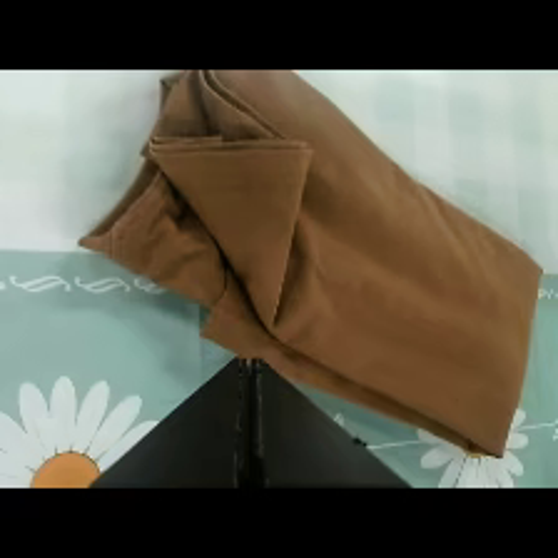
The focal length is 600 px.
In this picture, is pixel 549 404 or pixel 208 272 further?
pixel 549 404

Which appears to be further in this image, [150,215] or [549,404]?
[549,404]

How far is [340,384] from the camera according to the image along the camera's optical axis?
416mm

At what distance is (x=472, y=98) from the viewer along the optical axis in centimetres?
52.9

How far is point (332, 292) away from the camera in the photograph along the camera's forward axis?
409mm

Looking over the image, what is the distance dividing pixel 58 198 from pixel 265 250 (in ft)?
0.414

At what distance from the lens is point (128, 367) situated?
354 mm

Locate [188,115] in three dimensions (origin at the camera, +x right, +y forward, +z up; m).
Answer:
(-0.046, 0.382, 0.110)

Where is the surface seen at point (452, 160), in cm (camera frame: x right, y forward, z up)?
(16.3, 50.8, 10.9)

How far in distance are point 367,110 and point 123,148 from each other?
20.2 cm

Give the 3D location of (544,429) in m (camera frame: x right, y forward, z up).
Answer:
(0.244, 0.515, -0.122)

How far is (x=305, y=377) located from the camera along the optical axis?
40.6cm

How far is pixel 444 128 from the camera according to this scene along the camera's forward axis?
508 millimetres

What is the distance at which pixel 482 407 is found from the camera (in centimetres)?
44.6

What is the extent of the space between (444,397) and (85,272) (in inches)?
10.47

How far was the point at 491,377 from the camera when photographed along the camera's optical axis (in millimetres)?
456

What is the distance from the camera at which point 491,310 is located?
1.538 feet

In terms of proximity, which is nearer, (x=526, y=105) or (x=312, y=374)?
(x=312, y=374)

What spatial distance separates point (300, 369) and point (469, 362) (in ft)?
0.452

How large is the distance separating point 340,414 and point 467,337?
0.117m

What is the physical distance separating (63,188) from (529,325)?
1.245ft
